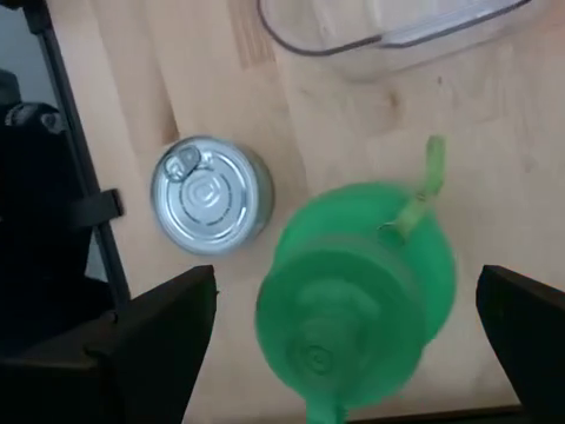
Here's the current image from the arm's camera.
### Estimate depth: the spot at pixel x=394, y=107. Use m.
0.250 m, roughly.

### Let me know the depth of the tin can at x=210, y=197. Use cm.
It's 26.2 cm away.

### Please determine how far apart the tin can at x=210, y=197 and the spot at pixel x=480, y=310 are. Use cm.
Close to 19.5 cm.

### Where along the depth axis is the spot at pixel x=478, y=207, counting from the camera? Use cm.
23.8 cm from the camera.

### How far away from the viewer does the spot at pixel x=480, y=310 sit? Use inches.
3.9 in from the camera.

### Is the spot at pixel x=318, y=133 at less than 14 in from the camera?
Yes.

